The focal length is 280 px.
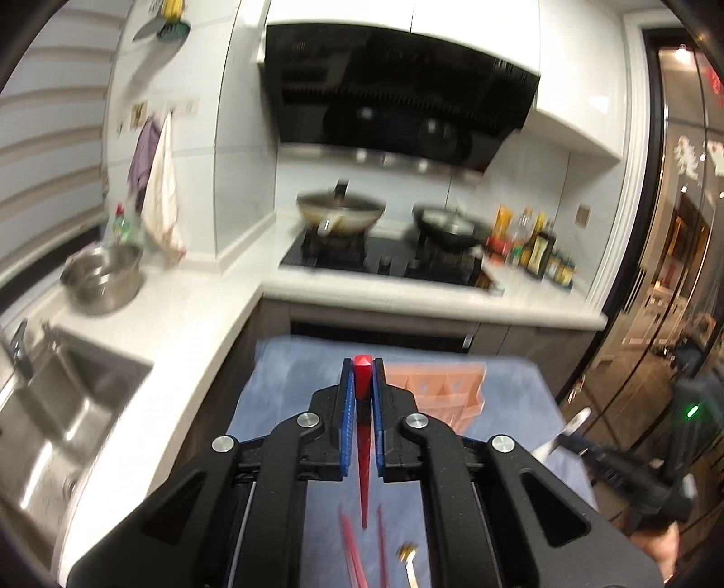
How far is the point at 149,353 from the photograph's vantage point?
0.427m

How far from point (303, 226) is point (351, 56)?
0.761m

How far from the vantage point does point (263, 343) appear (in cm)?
64.5

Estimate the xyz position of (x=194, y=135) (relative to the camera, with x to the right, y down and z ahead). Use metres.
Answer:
(-0.438, -0.414, 0.541)

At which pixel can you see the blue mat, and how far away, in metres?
(281, 375), 0.532 metres

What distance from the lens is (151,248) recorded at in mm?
687

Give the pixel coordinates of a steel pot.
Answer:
(102, 276)

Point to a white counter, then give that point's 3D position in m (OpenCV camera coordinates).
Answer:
(190, 326), at (-0.378, 0.072, 0.524)

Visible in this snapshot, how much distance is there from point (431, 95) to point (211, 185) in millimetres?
712

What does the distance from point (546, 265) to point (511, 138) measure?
623mm

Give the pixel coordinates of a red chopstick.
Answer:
(363, 434)

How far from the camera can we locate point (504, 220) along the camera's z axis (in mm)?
1197

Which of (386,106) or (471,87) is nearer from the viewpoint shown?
(471,87)

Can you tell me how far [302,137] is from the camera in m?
0.981

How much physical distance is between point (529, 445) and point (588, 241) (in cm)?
104.1

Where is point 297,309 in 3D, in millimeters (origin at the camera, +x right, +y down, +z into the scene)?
(-191, 46, 795)

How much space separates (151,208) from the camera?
57.2 cm

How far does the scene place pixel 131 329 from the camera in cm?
46.8

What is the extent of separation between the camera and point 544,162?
1072 millimetres

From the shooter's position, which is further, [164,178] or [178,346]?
[164,178]

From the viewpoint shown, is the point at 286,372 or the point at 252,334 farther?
the point at 252,334

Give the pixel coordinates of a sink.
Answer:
(59,407)
